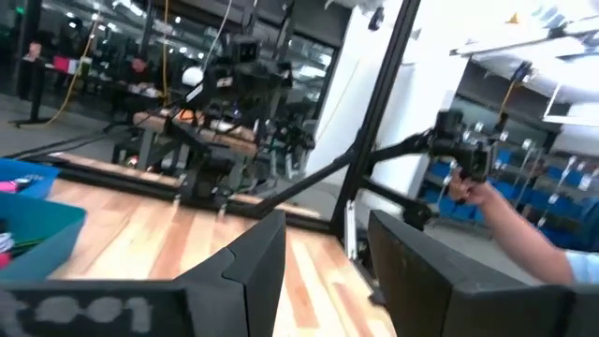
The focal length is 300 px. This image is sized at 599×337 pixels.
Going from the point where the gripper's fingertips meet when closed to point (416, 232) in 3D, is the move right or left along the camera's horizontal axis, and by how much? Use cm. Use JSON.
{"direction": "right", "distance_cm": 2.2}

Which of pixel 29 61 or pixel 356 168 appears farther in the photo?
pixel 29 61

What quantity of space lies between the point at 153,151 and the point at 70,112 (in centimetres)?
264.7

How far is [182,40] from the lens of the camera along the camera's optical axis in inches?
142.29

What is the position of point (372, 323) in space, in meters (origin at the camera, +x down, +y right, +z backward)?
(0.247, 0.115, -0.490)

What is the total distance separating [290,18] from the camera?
407.5cm

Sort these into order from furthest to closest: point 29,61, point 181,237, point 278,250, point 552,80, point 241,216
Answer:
1. point 552,80
2. point 29,61
3. point 241,216
4. point 181,237
5. point 278,250

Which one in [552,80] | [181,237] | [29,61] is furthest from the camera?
[552,80]

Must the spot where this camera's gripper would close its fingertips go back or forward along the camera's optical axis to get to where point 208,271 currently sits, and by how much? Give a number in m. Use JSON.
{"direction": "back", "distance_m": 0.046}

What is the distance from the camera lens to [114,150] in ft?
8.016

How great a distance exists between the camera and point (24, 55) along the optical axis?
3468mm

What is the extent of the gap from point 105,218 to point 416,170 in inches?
168.51

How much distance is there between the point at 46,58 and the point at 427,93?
4628 mm

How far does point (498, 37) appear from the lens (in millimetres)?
3335

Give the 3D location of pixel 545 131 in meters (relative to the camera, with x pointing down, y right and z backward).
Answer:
(-0.593, 3.599, -4.425)

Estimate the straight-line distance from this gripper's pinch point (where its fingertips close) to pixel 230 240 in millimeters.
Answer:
554

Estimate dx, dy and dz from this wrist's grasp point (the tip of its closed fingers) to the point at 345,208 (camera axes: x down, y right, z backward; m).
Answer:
(0.077, 0.107, -0.689)

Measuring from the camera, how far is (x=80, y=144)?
318.3cm

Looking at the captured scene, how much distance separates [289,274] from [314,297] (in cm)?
6.9

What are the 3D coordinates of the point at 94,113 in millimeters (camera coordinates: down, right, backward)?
(-725, -2582, -3756)

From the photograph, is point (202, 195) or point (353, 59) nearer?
point (202, 195)

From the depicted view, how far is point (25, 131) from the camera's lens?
10.298 ft

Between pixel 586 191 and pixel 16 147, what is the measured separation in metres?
6.772

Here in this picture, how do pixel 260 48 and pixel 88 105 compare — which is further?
pixel 88 105

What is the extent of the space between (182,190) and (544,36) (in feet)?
12.252

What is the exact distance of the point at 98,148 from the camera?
3261 mm

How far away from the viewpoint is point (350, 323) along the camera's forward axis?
47.3 cm
